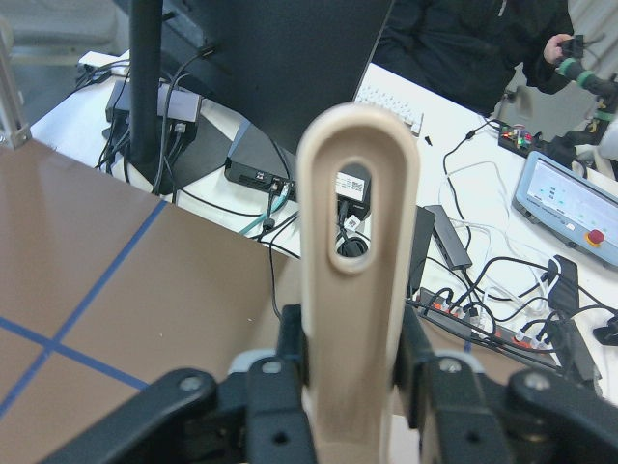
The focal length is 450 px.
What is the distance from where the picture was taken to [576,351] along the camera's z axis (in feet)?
2.366

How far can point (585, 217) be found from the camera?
95.7 centimetres

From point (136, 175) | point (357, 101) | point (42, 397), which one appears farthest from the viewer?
point (357, 101)

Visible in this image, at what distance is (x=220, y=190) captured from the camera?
0.736 meters

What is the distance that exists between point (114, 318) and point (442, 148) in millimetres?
749

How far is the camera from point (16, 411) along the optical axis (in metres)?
0.457

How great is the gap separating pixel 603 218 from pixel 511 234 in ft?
0.799

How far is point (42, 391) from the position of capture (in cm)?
47.4

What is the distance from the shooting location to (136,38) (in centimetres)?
55.8

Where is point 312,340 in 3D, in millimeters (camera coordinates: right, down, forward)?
(-1, 34, 140)

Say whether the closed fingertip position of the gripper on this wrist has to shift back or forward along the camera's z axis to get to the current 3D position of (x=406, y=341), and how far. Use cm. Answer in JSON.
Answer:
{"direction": "back", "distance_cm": 2.8}

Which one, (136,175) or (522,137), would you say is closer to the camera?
(136,175)

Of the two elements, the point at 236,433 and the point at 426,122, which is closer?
the point at 236,433

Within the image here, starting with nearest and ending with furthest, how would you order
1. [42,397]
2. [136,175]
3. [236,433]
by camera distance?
[236,433]
[42,397]
[136,175]

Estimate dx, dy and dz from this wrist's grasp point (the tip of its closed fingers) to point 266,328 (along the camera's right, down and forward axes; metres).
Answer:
(-0.076, 0.088, 0.425)

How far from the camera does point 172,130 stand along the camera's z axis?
0.728 meters

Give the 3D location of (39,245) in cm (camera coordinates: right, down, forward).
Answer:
(-35.2, 1.9, 57.0)

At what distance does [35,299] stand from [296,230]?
1.206 feet

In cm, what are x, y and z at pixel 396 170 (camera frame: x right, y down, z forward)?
(2.0, -1.5, 11.7)

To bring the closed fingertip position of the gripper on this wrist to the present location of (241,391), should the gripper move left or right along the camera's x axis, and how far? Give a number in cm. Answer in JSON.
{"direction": "left", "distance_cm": 2.9}

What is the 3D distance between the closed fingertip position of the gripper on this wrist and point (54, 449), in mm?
433

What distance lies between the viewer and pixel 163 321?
55.3 centimetres

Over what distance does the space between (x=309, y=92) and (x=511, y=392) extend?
501mm

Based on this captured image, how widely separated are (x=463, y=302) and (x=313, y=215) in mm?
688

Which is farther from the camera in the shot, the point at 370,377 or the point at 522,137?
the point at 522,137

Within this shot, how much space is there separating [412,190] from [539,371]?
5.3 cm

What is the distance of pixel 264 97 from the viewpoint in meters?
0.610
